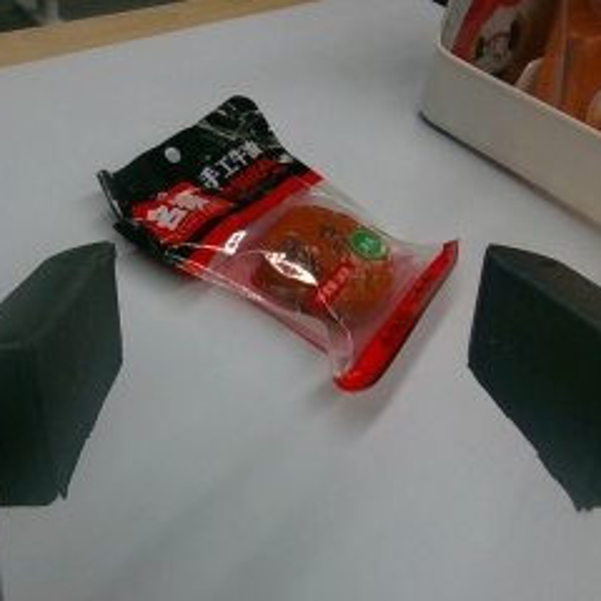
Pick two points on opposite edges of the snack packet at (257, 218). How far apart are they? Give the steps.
Real size ≈ 14.9 cm
Edges: (155, 148), (413, 325)
Size in the image = sqrt((413 - 155)^2 + (325 - 148)^2) = 313 px
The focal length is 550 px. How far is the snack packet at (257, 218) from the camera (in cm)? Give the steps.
Depth = focal length * real size / size in the image = 550 * 14.9 / 313 = 26.2 cm
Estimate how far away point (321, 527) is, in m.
0.180
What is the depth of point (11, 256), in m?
0.227
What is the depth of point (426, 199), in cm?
31.7
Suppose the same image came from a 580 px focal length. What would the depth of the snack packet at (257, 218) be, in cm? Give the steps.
Depth = focal length * real size / size in the image = 580 * 14.9 / 313 = 27.6 cm
